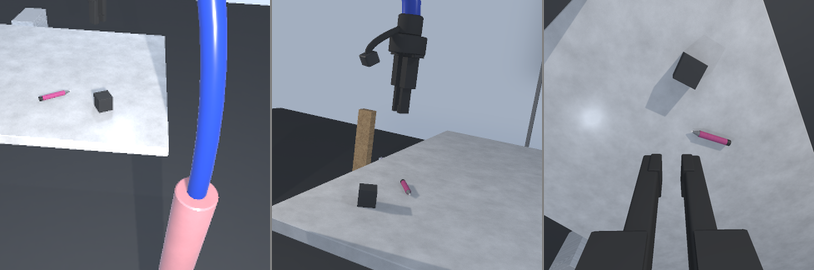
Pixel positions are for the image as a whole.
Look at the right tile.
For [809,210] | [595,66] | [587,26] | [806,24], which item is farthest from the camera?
[806,24]

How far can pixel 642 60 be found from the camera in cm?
29.6

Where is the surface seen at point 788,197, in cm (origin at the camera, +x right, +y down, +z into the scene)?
(32.8, 18.7, 48.8)

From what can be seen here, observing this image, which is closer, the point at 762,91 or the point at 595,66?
the point at 595,66

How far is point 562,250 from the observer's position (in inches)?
71.03

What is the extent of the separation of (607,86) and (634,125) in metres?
0.094

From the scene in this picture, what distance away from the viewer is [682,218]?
520mm

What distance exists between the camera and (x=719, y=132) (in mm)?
374

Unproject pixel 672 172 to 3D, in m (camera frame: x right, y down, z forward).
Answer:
(-0.016, 0.098, 0.426)

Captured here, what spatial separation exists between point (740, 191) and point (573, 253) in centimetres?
200.0

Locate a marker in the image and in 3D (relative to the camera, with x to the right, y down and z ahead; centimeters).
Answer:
(712, 137), at (7.5, 0.6, 36.3)

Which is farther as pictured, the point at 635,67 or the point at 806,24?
the point at 806,24

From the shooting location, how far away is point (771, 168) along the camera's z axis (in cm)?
43.2

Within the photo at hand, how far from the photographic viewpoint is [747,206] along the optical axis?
1.649ft

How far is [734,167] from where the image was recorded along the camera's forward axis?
0.424 meters

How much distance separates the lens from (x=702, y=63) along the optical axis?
0.262m

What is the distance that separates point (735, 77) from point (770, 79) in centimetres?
7.2

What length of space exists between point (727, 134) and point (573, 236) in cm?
234.1

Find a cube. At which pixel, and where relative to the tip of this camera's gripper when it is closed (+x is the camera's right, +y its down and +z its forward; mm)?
(689,71), offset (23, -129, 143)
